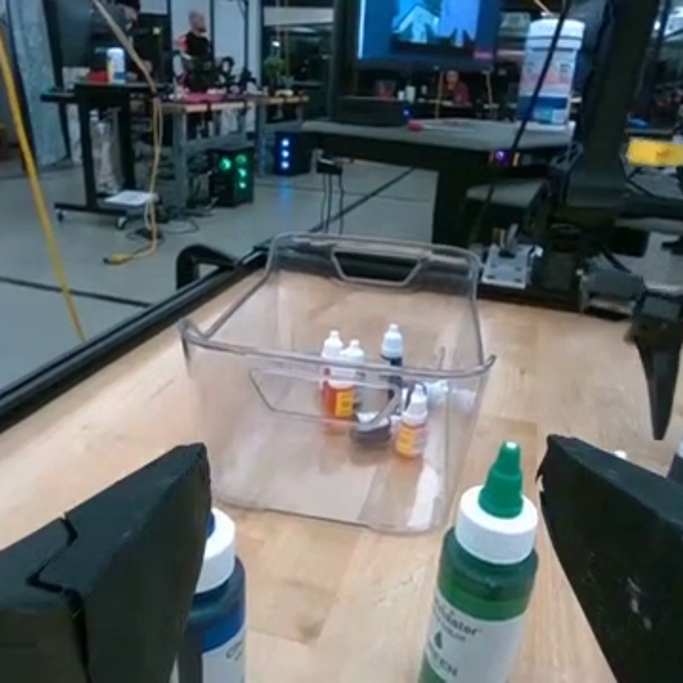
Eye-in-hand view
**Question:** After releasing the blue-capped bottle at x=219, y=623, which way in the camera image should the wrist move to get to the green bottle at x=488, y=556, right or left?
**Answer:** right

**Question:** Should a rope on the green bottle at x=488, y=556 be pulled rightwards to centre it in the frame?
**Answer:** no

